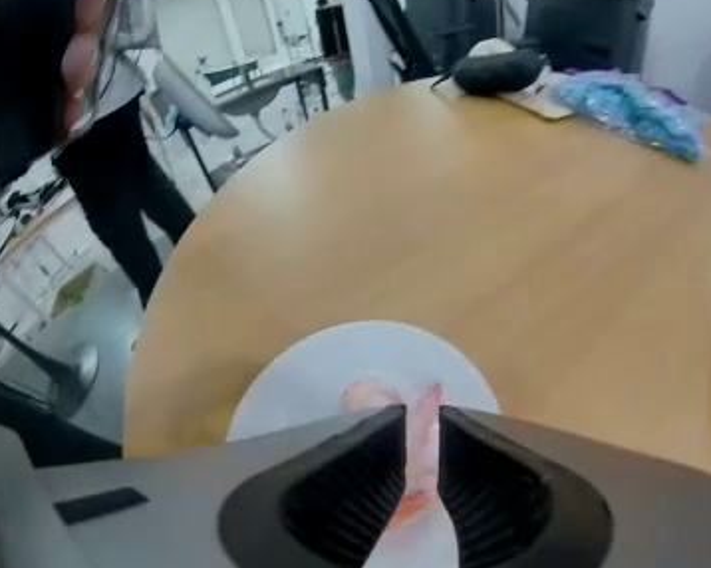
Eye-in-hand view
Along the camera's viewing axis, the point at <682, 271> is fifteen centimetres out.
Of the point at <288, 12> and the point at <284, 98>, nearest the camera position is the point at <284, 98>.
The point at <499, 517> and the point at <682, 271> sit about twenty-five centimetres from each other.
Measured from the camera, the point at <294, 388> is eighteen centimetres away.
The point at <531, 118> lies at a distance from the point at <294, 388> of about forty-five centimetres.
